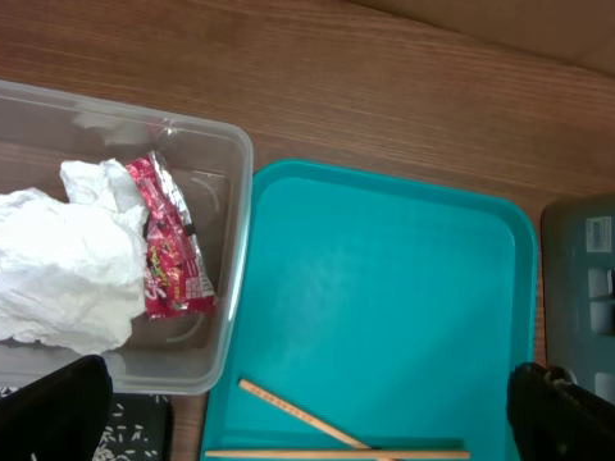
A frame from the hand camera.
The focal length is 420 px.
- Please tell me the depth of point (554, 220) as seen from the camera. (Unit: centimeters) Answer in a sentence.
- The estimated depth of point (554, 220) from the camera is 43.7 cm.
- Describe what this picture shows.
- A wooden surface seen from above holds a clear plastic bin with crumpled white material and a shiny red packet, next to a teal tray with two thin wooden sticks in it.
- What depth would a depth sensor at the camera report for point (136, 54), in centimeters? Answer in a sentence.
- Point (136, 54) appears at a camera distance of 39.1 cm.
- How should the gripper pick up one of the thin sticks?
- Pinch it gently across its middle.
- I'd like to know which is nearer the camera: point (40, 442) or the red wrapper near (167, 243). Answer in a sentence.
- Comparing point (40, 442) and the red wrapper near (167, 243), the smaller distance from the camera belongs to point (40, 442).
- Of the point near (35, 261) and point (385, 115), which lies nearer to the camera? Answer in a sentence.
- Out of the point near (35, 261) and point (385, 115), closest to the camera is the point near (35, 261).
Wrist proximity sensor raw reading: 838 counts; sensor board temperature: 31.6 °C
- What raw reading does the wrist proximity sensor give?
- The wrist proximity sensor reads 838 counts.
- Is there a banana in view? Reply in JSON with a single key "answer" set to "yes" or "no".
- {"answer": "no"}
